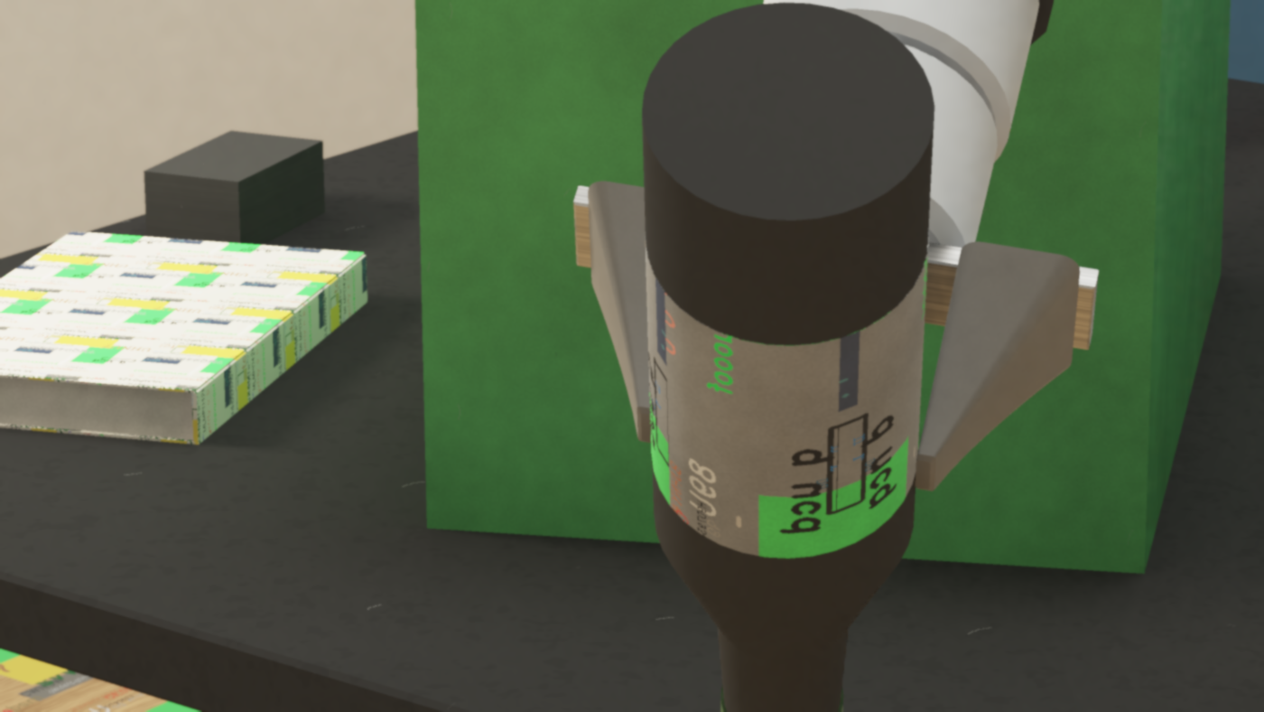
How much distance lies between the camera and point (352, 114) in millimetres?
4799

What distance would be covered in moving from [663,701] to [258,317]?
1.301ft

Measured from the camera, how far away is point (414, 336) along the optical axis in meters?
1.762

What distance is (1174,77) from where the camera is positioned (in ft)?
4.919

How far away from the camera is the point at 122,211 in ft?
15.102

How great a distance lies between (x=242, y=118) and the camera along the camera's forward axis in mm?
4690

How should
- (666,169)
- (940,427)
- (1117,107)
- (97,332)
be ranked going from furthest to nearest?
(97,332) > (1117,107) > (940,427) > (666,169)

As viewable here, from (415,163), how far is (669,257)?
116.2cm

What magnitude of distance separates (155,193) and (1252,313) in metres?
0.489

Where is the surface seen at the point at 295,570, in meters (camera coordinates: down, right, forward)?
(0.076, -0.119, 1.495)

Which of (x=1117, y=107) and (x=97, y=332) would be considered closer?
(x=1117, y=107)

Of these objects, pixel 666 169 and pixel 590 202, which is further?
pixel 590 202

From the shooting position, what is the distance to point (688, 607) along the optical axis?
57.38 inches

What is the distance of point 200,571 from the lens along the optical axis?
1495 millimetres

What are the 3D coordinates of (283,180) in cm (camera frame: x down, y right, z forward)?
(-7.9, -15.7, 190.7)

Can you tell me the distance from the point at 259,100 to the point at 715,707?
133.22 inches

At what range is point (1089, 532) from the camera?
1.486m
